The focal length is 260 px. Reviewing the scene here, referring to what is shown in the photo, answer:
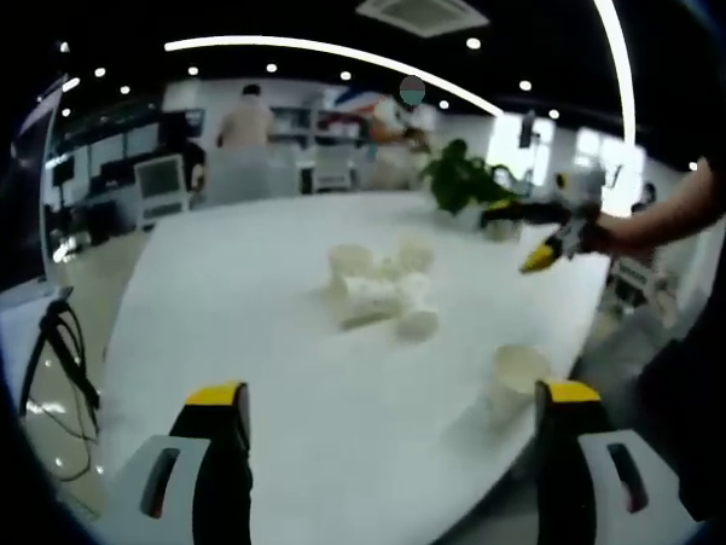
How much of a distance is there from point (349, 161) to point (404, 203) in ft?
6.627

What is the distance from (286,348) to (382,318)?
15.8 centimetres

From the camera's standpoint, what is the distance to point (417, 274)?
1.316ft

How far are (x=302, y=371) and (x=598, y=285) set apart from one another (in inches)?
35.67

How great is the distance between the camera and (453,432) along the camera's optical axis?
22.8 centimetres

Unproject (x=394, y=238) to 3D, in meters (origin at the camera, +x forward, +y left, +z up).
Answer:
(0.745, -0.092, 0.099)

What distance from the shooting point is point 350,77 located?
4440 mm

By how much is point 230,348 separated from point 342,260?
8.61 inches

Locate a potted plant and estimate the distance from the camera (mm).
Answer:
(462, 178), 765 mm

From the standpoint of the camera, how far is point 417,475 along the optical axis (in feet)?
0.603

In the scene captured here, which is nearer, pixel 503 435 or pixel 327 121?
pixel 503 435

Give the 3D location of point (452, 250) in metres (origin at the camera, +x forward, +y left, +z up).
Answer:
(0.699, -0.253, 0.062)

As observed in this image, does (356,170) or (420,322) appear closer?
(420,322)

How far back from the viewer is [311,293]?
1.503ft

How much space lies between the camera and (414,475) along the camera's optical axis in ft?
0.603

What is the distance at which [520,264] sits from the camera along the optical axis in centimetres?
66.9

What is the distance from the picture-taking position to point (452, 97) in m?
4.849
